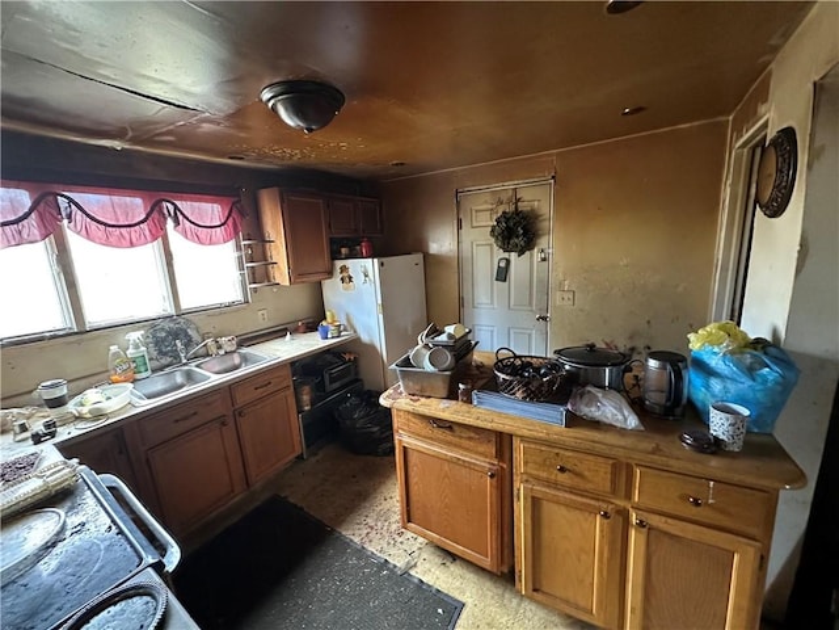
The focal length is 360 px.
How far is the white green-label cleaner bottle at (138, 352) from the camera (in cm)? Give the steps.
Endpoints: (132, 331), (143, 378)
Actual size ≈ 29.1 cm
Size in the image = √((143 − 132)² + (378 − 331)²) = 48 px
Distance = focal length × actual size ÷ size in the image = 360 × 29.1 ÷ 48 = 218.2 cm
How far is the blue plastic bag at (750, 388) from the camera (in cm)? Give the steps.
Endpoints: (688, 385), (796, 385)
Actual size ≈ 34.1 cm
Size in the image = 796 − 688 = 108 px
Distance = focal length × actual size ÷ size in the image = 360 × 34.1 ÷ 108 = 113.7 cm
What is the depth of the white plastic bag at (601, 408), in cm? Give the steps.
Endpoints: (567, 405), (642, 424)
Actual size ≈ 28.3 cm
Size in the image = √((642 − 567)² + (424 − 405)²) = 77 px
Distance = focal length × actual size ÷ size in the image = 360 × 28.3 ÷ 77 = 132.3 cm
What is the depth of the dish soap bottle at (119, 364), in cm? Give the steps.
Endpoints: (116, 344), (119, 383)
Actual size ≈ 22.8 cm
Size in the image = √((119 − 116)² + (383 − 344)²) = 39 px
Distance = focal length × actual size ÷ size in the image = 360 × 22.8 ÷ 39 = 210.5 cm
